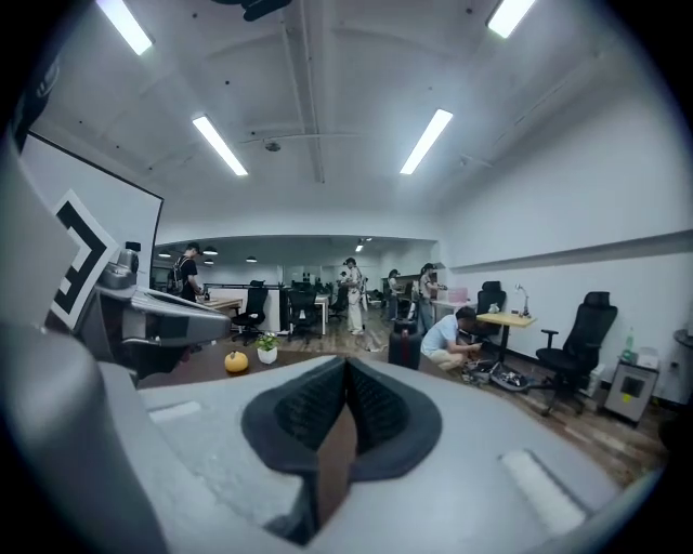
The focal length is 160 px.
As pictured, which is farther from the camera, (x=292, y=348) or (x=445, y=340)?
(x=292, y=348)

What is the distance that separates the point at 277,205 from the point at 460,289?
157.46 inches

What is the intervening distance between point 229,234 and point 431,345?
419.4cm

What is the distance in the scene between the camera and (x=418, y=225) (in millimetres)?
3351

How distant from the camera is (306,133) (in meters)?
1.979

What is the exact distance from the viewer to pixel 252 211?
3.092 m

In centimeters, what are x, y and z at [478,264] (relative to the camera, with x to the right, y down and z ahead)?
(225.7, -25.3, 244.1)

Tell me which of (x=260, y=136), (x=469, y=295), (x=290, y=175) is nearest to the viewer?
(x=260, y=136)

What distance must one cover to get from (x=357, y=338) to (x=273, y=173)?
12.665ft

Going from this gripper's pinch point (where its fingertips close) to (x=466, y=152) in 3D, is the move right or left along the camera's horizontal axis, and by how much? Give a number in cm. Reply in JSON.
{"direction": "right", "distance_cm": 184.5}

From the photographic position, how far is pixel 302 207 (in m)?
3.194

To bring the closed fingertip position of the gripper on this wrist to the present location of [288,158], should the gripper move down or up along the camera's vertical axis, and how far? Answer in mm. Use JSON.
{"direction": "up", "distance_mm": 2310}

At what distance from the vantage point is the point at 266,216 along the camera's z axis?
3.126m

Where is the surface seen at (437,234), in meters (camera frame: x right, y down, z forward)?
(2.001, -1.014, 3.380)

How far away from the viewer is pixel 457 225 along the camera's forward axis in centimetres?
287.6

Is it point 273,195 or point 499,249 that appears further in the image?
point 273,195

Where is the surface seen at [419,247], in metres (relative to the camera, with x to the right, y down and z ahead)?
(2.030, -0.921, 4.493)

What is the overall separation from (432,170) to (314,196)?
95.52 inches

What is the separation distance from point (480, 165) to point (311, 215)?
3.279 meters

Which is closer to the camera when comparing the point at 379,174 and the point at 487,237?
the point at 487,237

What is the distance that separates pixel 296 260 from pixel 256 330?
8.973ft

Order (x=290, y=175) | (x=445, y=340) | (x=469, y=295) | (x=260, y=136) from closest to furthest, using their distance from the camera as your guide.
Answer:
(x=445, y=340)
(x=260, y=136)
(x=469, y=295)
(x=290, y=175)

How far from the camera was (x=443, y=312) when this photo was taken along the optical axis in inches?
129.52

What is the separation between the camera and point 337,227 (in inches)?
127.34

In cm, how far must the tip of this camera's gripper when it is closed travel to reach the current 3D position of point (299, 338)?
326.0

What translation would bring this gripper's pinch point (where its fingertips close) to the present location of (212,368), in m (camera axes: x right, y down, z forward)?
(-0.574, 0.328, 0.415)

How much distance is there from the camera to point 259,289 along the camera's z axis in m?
2.923
